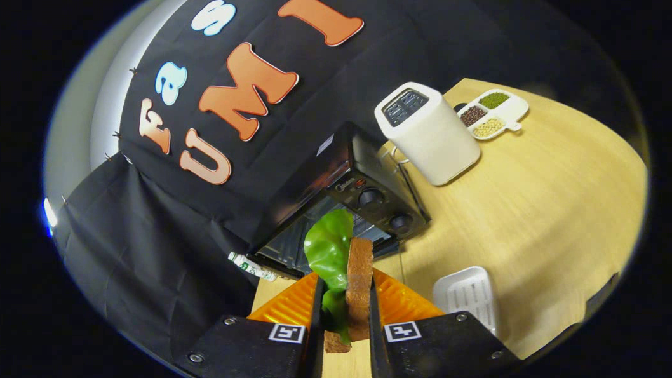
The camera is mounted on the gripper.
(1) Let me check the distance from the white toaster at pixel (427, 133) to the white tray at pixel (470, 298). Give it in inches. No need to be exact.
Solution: 11 inches
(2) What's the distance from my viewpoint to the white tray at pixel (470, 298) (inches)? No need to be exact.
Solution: 7 inches
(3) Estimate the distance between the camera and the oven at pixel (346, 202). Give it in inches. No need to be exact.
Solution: 11 inches
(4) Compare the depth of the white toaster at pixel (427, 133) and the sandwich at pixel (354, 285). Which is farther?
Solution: the white toaster
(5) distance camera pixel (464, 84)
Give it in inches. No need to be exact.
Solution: 19 inches
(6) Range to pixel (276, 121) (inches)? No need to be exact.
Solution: 26 inches
